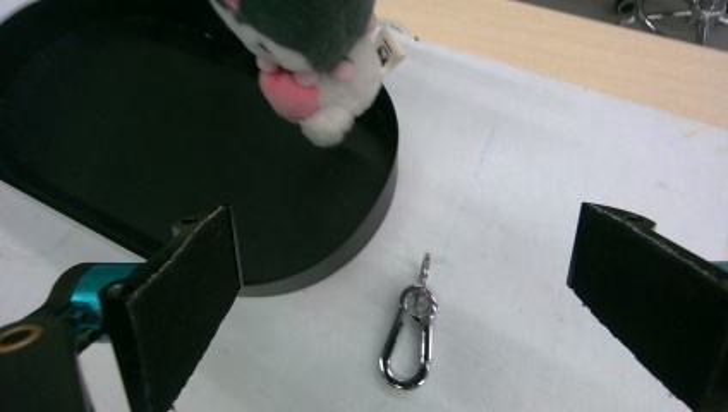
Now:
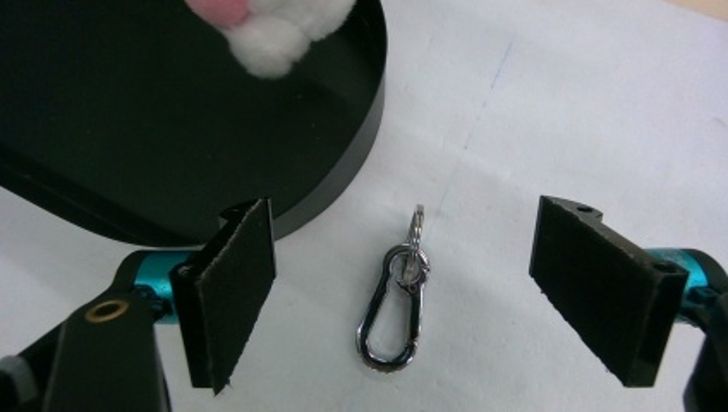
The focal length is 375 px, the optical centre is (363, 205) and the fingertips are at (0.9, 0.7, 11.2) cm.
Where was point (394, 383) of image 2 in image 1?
[411, 401]
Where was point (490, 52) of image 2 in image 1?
[478, 135]
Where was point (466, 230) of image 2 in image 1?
[465, 274]
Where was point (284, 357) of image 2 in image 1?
[320, 381]
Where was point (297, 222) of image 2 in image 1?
[332, 268]
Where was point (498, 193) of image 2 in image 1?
[490, 243]
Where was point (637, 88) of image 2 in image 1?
[595, 160]
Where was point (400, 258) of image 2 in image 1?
[412, 296]
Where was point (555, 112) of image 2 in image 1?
[531, 180]
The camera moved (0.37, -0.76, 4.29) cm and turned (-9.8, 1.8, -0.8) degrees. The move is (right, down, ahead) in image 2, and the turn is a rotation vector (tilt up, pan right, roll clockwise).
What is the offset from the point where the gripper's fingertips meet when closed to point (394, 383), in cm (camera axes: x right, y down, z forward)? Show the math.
In image 1: (411, 401)
Lens distortion: small
With the camera's turn undone = (411, 401) rotated by (9.8, -1.8, 0.8) degrees = (394, 325)
Disparity in y = 325 - 383 = -58 px
Pixels from centre = 325 - 205 = 120 px
Depth = (focal length × move down - pixels from centre × move ahead) / disparity = (375 × (-0.76) - 120 × 4.29) / (-58) = (-285 - 514.8) / (-58) = -799.8 / (-58) = 13.8 cm
Right of the camera = (x - centre x) × depth / focal length = (394 - 363) × 13.8 / 375 = 1.1 cm
Down from the camera = (y - centre y) × depth / focal length = (383 - 205) × 13.8 / 375 = 6.6 cm
From the fingertips = (right, down, depth) - fingertips = (1.1, 6.6, 13.8) - (0.9, 0.7, 11.2) = (0.2, 5.9, 2.6) cm
If I closed now, would that point be between the fingertips? no
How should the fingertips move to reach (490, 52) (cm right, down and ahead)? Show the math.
In image 1: (478, 135)
Lens distortion: small
With the camera's turn undone = (478, 135) rotated by (9.8, -1.8, 0.8) degrees = (472, 68)
Disparity in x = 472 - 490 = -18 px
Pixels from centre = 472 - 363 = 109 px
Depth = (focal length × move right - pixels from centre × move ahead) / disparity = (375 × 0.37 - 109 × 4.29) / (-18) = (138.75 - 467.61) / (-18) = -328.86 / (-18) = 18.3 cm
Right of the camera = (x - centre x) × depth / focal length = (490 - 363) × 18.3 / 375 = 6.2 cm
Down from the camera = (y - centre y) × depth / focal length = (52 - 205) × 18.3 / 375 = -7.5 cm
From the fingertips = (right, down, depth) - fingertips = (6.2, -7.5, 18.3) - (0.9, 0.7, 11.2) = (5.3, -8.2, 7.1) cm
If I closed now, would that point be between the fingertips? no
